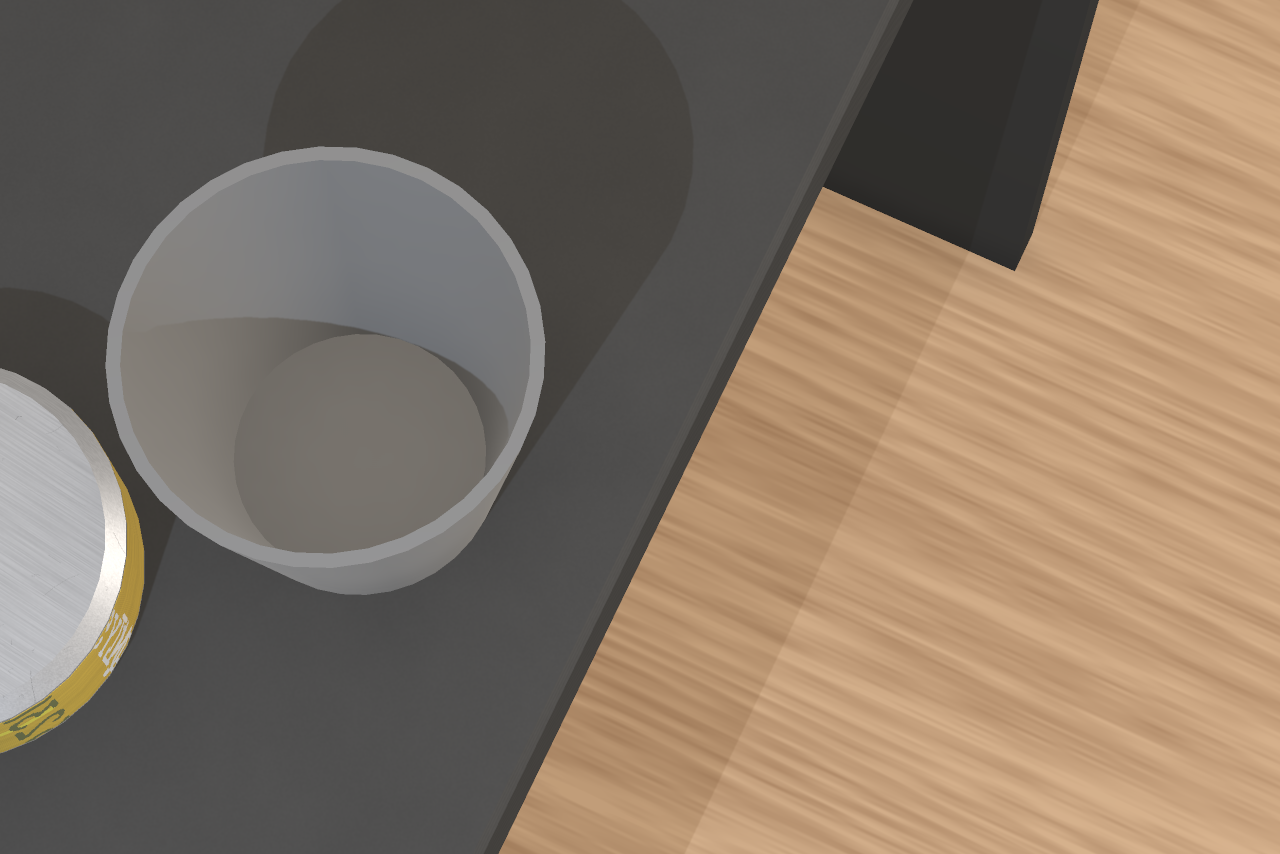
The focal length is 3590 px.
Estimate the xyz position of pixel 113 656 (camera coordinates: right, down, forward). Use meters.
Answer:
(-0.117, 0.051, 0.795)

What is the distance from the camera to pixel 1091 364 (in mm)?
1640

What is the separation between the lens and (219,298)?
0.778m

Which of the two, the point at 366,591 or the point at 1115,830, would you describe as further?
the point at 1115,830

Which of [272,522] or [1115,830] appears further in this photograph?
[1115,830]

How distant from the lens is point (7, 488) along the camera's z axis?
78.0cm

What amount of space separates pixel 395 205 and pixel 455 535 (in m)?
0.071

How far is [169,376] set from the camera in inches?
30.26

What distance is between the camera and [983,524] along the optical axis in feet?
5.318

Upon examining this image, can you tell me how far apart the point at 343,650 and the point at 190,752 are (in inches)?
1.61

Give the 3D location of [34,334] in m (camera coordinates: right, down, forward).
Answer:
(-0.139, -0.021, 0.826)

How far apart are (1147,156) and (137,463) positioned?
1.004m

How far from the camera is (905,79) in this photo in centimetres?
149.6

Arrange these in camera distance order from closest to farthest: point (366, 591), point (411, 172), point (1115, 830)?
point (411, 172) < point (366, 591) < point (1115, 830)

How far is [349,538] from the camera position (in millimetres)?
808

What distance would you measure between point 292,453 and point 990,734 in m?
0.826

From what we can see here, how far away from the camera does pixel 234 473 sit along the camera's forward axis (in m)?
0.812
